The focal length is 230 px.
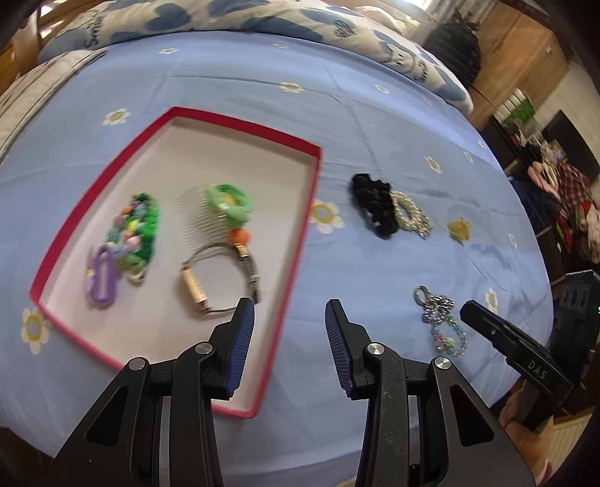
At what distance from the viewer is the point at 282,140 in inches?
10.65

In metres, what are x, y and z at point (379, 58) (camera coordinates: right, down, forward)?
(0.344, -0.722, 0.615)

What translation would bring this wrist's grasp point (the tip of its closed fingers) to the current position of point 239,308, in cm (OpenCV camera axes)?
(-2.4, -0.5, -2.3)

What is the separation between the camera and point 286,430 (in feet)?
0.453

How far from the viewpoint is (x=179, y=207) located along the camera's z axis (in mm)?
207

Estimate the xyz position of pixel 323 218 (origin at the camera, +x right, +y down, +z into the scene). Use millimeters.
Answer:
(37, -30, 248)

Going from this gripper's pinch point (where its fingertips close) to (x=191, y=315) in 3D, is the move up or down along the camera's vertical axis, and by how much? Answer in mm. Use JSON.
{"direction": "down", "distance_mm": 19}

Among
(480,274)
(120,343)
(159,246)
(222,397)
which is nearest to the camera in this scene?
(222,397)

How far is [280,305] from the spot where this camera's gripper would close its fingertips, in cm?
5.4

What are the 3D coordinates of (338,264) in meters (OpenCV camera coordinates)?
(0.049, 0.018, 0.226)

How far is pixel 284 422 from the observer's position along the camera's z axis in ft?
0.466

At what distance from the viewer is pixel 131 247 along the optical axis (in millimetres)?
155

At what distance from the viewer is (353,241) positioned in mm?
246

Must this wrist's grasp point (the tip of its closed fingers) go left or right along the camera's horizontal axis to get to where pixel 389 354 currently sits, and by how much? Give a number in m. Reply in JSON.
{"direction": "right", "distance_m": 0.037}

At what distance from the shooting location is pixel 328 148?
0.311 m

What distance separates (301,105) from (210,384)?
409 mm

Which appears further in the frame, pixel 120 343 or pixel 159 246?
pixel 159 246

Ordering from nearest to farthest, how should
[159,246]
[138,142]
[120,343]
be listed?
[120,343] < [159,246] < [138,142]

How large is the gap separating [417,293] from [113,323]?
12.13 inches

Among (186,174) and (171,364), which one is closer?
(171,364)

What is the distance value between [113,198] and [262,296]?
18.7 centimetres

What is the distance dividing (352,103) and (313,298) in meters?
0.419

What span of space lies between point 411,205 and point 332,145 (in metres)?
0.146

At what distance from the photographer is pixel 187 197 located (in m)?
0.214

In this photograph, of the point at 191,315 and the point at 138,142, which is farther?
the point at 138,142

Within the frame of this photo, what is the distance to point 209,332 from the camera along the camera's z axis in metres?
0.162

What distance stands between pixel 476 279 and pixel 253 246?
34.9 centimetres
